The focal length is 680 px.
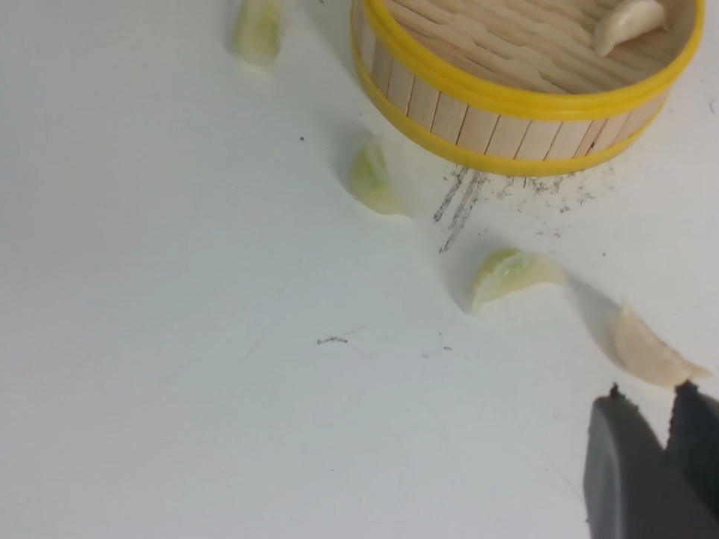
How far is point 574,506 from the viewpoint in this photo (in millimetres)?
337

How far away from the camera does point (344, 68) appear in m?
0.471

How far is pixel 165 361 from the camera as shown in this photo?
363 millimetres

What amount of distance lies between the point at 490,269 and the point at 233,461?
0.171m

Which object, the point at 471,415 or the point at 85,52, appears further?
the point at 85,52

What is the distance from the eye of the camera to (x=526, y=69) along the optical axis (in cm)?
42.5

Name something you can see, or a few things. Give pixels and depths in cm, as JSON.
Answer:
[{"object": "beige dumpling", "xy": [651, 357], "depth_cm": 36.6}]

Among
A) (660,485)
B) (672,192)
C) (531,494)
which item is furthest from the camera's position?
(672,192)

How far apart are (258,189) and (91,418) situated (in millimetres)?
161

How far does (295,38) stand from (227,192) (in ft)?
0.449

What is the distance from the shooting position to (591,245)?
0.414 m

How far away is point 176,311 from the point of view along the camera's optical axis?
377mm

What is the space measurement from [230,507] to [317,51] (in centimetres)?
30.6

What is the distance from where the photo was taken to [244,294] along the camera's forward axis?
0.384m

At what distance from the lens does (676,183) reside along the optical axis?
17.33 inches

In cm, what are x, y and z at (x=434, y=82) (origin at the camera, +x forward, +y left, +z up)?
(39.5, -4.3, 10.8)

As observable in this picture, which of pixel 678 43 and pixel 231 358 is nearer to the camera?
pixel 231 358

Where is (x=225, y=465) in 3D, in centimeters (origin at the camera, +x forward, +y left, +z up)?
(33.9, 6.6, -9.7)
